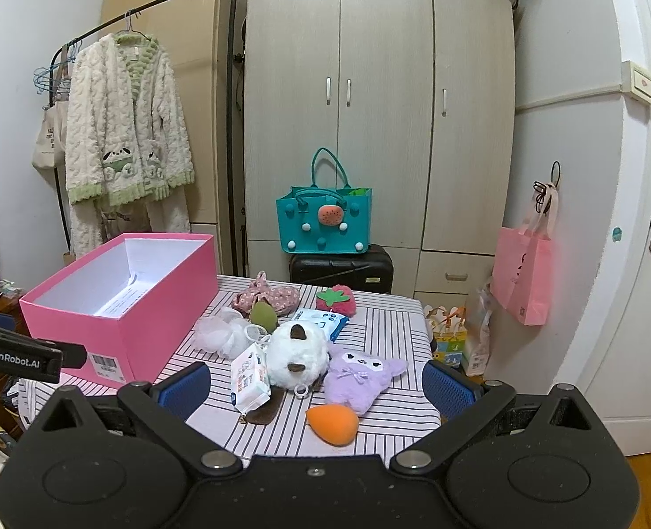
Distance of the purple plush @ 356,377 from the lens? It's about 336 millimeters away.
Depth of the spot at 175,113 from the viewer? It's about 1093 millimeters away.
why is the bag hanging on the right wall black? it isn't black, the bag hanging on the right wall is pink.
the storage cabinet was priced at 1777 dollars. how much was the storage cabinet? 1777 dollars
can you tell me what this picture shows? a black robot gripper faces a striped-cloth table with an open pink box and some soft toys, with wardrobes and a clothes rack behind it.
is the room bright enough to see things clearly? yes, the room is evenly and brightly lit.
